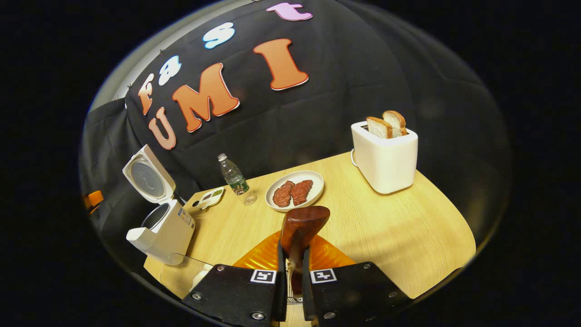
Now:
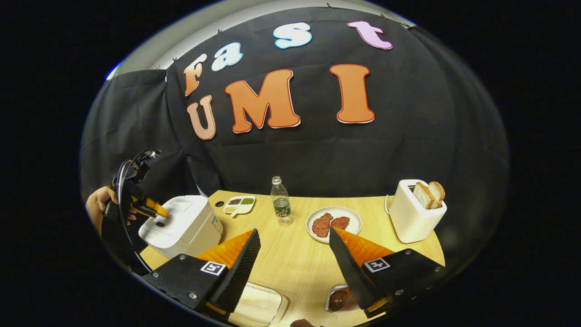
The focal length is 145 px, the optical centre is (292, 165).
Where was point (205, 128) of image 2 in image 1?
[167, 138]
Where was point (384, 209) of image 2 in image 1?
[351, 162]
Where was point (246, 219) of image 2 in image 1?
[216, 209]
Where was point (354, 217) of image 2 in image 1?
[316, 177]
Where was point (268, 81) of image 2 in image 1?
[204, 77]
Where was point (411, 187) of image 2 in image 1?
[365, 127]
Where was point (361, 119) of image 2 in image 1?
[295, 82]
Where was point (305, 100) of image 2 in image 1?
[238, 82]
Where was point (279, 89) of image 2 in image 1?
[214, 81]
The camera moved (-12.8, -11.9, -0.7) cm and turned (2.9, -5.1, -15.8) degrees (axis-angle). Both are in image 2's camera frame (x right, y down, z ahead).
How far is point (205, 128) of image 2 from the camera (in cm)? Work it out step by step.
Same point in image 1: (167, 138)
Lens distortion: too large to triangulate
Estimated depth ~ 69.1 cm
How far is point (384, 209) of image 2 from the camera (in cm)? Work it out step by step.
Same point in image 1: (351, 162)
Lens distortion: too large to triangulate
Estimated depth ~ 49.3 cm
